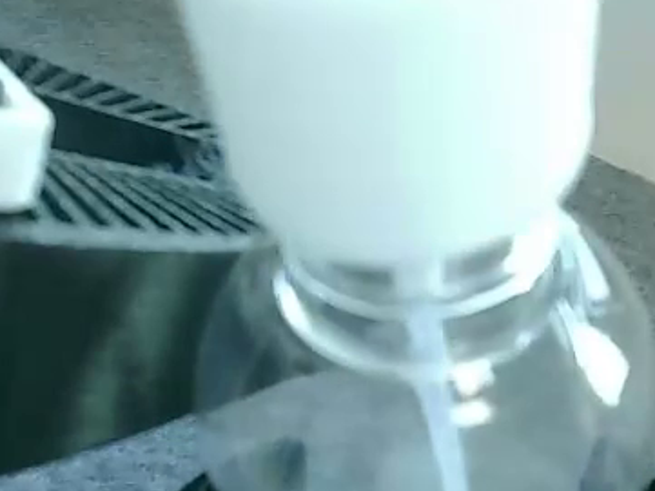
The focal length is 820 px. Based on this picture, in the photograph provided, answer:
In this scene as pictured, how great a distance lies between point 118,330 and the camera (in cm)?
8.0

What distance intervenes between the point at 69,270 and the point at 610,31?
42.6cm

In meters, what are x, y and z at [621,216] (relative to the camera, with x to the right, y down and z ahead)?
(0.149, -0.015, 0.408)

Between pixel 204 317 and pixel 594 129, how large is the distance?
0.42 metres

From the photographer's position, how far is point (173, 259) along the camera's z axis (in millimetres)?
82

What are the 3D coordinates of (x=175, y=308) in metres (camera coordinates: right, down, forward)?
(-0.015, 0.007, 0.085)

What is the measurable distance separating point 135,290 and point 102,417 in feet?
0.04

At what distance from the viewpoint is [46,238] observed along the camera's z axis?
71mm

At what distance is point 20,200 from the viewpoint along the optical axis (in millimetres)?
71

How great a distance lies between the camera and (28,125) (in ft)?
0.23

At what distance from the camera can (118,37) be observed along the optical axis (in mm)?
508

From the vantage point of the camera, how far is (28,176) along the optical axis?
2.80 inches

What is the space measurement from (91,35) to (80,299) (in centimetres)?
46.3

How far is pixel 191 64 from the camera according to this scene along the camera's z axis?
0.49 metres
